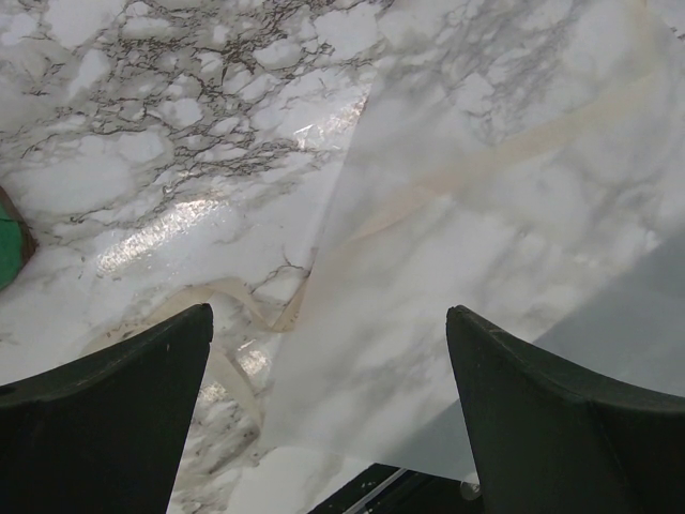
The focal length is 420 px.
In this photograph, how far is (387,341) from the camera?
39.9cm

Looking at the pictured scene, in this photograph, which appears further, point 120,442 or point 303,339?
point 303,339

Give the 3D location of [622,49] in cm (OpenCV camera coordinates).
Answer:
(29.9, -22.9, 44.7)

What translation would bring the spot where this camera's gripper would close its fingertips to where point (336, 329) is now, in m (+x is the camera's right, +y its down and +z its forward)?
(-0.002, 0.042, 0.234)

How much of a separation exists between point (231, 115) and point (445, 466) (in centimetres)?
39.4

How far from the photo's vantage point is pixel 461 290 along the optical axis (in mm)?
416

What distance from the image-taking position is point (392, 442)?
1.341ft

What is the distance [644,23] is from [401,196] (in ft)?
1.129

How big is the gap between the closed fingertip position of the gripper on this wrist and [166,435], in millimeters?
62

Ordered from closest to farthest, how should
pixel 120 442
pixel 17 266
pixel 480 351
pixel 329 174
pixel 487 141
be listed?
pixel 120 442, pixel 480 351, pixel 17 266, pixel 329 174, pixel 487 141

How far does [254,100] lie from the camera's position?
34.8 cm

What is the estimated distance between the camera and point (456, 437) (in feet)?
1.408

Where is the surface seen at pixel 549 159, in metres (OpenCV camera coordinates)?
(0.213, -0.107, 0.433)

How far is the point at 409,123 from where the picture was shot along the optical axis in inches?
15.24

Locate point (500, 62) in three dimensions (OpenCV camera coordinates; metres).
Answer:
(0.152, -0.196, 0.409)

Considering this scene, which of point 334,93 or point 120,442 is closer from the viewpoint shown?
point 120,442

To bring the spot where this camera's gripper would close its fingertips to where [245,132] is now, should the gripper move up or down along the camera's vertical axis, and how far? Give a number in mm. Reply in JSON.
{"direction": "up", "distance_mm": 127}

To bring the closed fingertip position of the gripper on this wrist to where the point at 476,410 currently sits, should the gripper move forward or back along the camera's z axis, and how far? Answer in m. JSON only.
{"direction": "back", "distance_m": 0.031}

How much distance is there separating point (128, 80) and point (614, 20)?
48.5cm

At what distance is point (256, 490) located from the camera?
376 mm

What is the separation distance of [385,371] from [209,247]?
0.650 ft

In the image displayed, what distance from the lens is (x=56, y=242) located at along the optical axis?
0.316 m

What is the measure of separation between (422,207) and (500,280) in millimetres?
115

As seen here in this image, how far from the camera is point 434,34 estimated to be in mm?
387

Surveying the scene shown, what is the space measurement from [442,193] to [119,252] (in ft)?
0.943

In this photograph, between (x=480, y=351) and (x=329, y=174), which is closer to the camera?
(x=480, y=351)

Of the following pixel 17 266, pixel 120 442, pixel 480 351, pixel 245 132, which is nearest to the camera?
pixel 120 442
